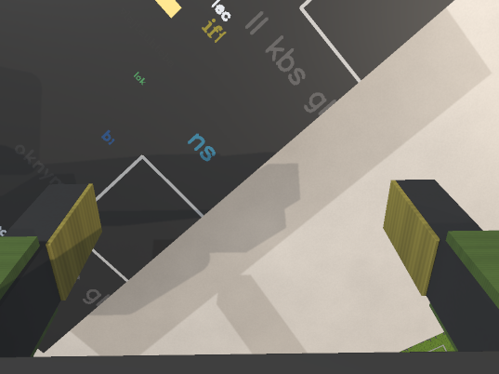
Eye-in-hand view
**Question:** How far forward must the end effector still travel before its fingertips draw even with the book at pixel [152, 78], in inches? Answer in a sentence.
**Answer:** For the fingertips to be even with the book at pixel [152, 78], the arm must advance 1.3 inches.

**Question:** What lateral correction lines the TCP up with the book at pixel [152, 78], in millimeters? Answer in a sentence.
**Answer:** In the left-right direction, the book at pixel [152, 78] is displaced from the claw by 32 millimeters left.

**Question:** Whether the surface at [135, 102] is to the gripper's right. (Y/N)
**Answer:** N

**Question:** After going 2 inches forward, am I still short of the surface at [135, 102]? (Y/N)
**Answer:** N

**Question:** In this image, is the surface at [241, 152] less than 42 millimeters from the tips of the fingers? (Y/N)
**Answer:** Y

